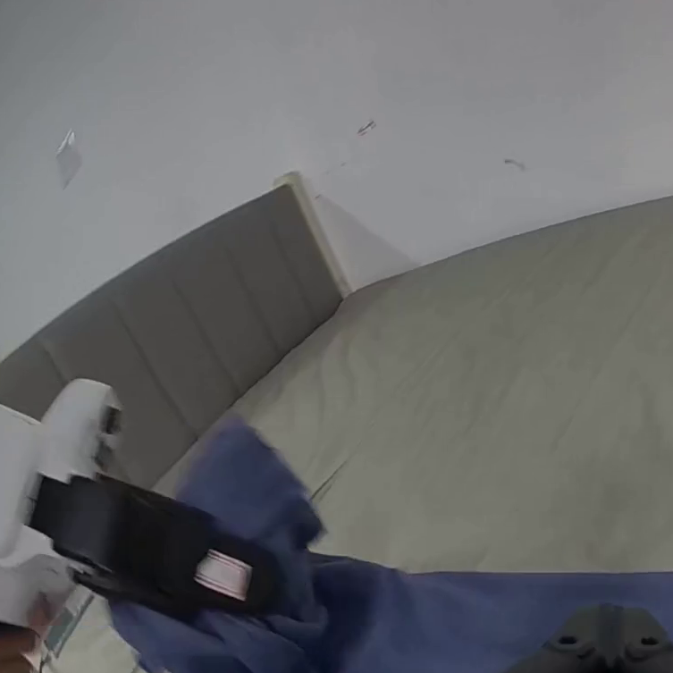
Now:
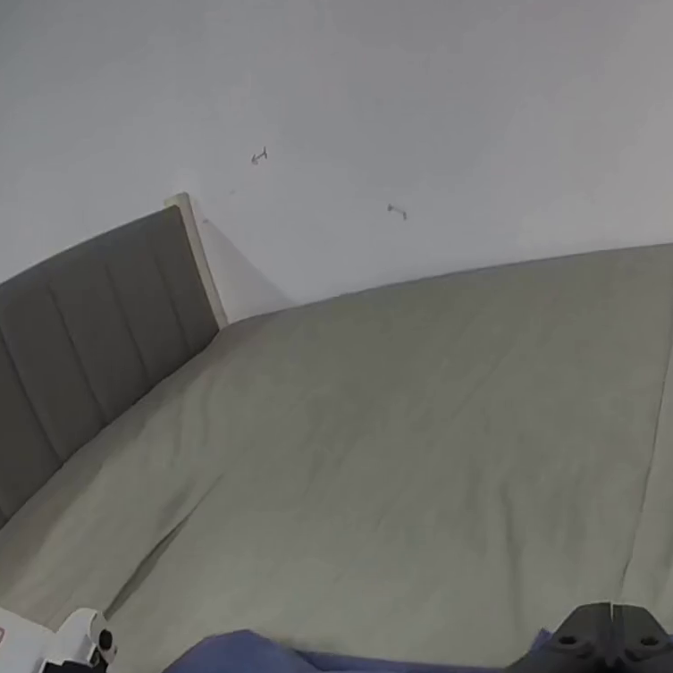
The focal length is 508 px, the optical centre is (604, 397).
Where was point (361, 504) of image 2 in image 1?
[533, 431]
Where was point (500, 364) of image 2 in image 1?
[651, 293]
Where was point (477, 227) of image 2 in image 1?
[597, 172]
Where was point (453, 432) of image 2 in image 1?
[617, 357]
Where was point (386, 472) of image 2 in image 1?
[554, 400]
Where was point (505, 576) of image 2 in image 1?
out of view
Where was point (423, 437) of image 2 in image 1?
[586, 365]
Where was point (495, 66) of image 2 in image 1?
[595, 13]
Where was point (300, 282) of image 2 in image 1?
[422, 244]
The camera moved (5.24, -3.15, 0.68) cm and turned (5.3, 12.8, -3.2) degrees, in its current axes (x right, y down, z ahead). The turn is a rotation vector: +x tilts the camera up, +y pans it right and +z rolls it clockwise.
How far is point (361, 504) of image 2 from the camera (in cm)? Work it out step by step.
Same point in image 1: (533, 431)
Lens distortion: too large to triangulate
Depth ≈ 42.3 cm
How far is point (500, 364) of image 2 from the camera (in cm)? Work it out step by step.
Same point in image 1: (651, 293)
Lens distortion: small
Corrected for the turn = (651, 293) rotated by (-5.3, -12.8, 3.2) degrees = (542, 341)
Disparity in x = 542 - 500 = 42 px
Pixels from centre = 542 - 604 = -62 px
Depth = (focal length * move right - pixels from centre * move ahead) / disparity = (508 * 5.24 - (-62) * 0.68) / 42 = (2661.92 - (-42.16)) / 42 = 2704.08 / 42 = 64.4 cm
